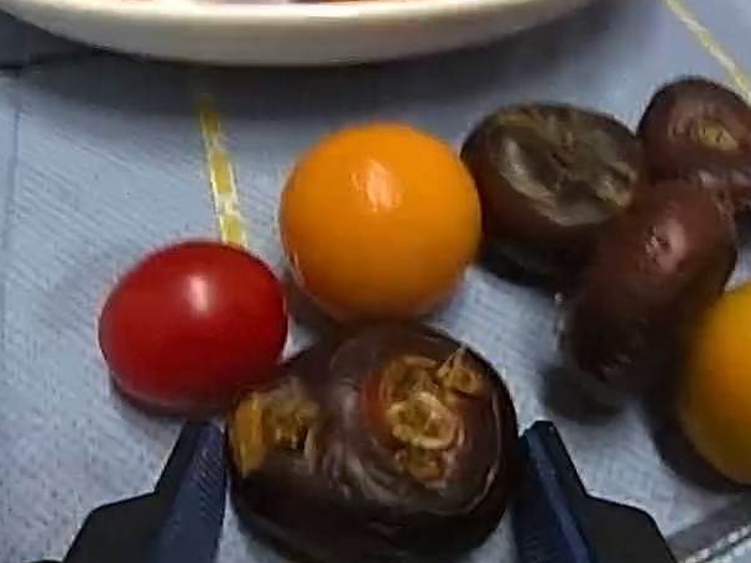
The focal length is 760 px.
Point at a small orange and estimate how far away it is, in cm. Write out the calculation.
Position in the image: (381, 213)
Opposite edges: (280, 222), (480, 222)
Apparent size = 480 - 280 = 200 px
True size ≈ 3.5 cm
Distance from the camera = focal length * true size / apparent size = 760 * 3.5 / 200 = 13.3 cm
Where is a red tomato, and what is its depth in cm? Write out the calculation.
Position in the image: (196, 324)
Opposite edges: (106, 364), (281, 289)
Apparent size = sqrt((281 - 106)^2 + (364 - 289)^2) = 190 px
True size ≈ 3.2 cm
Distance from the camera = focal length * true size / apparent size = 760 * 3.2 / 190 = 12.8 cm
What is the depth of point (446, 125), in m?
0.186
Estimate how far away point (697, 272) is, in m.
0.117
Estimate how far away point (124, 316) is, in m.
0.119
